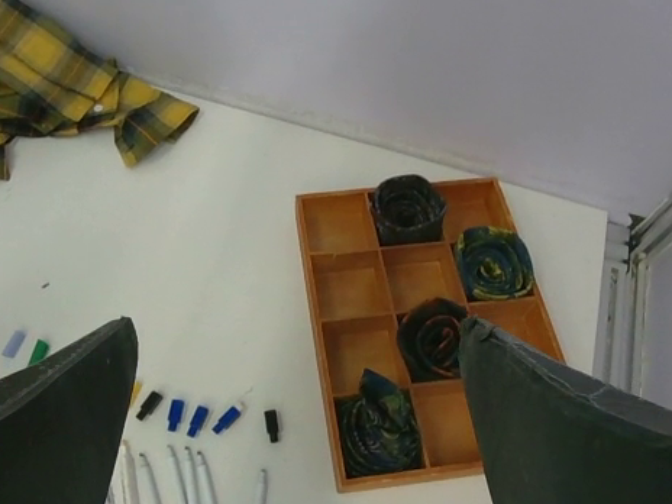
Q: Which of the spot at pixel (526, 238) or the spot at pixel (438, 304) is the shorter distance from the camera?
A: spot at pixel (438, 304)
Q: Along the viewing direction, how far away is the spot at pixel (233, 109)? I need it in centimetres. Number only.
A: 82.9
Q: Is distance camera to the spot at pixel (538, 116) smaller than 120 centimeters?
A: yes
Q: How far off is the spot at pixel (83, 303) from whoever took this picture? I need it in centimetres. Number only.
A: 65.9
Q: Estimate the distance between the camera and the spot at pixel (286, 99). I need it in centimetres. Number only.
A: 79.3
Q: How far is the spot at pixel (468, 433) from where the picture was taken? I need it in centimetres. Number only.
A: 60.9
